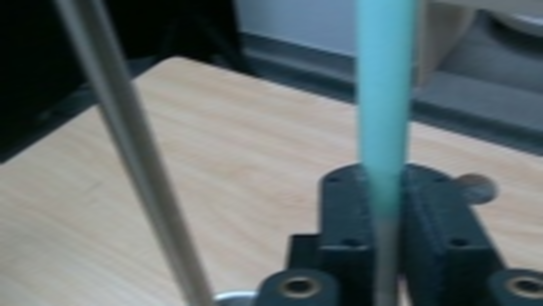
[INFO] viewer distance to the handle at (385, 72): 9 centimeters
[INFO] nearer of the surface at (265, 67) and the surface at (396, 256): The surface at (396, 256)
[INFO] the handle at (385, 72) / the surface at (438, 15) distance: 179 centimeters
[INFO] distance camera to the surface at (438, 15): 172 centimeters
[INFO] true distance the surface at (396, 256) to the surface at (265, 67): 197 centimeters
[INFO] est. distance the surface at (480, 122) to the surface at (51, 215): 137 centimeters
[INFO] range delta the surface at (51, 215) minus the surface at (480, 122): -98 centimeters
